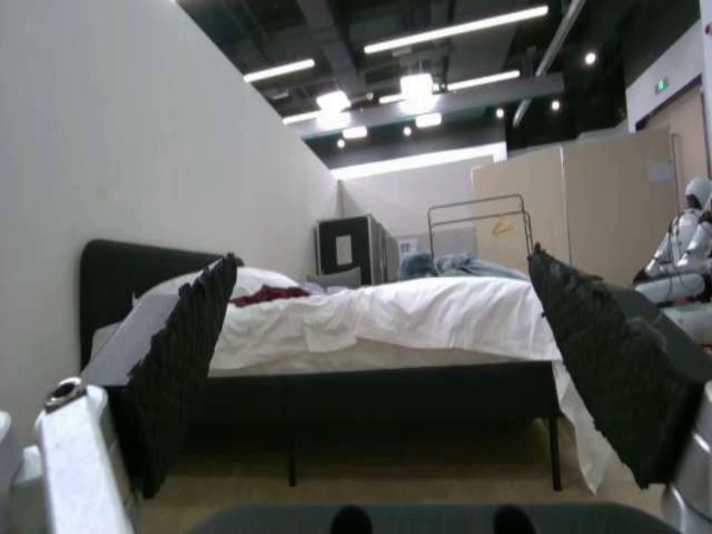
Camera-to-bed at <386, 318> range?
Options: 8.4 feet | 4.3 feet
4.3 feet
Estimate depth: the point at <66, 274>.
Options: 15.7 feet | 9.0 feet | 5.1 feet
5.1 feet
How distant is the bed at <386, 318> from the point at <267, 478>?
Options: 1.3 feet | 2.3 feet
2.3 feet
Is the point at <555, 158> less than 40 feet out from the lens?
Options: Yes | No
Yes
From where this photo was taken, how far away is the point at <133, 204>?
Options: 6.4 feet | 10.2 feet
6.4 feet
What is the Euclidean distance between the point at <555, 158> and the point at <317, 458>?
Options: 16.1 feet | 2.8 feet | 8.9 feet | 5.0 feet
16.1 feet
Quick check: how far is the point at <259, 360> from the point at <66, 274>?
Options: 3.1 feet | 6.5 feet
3.1 feet
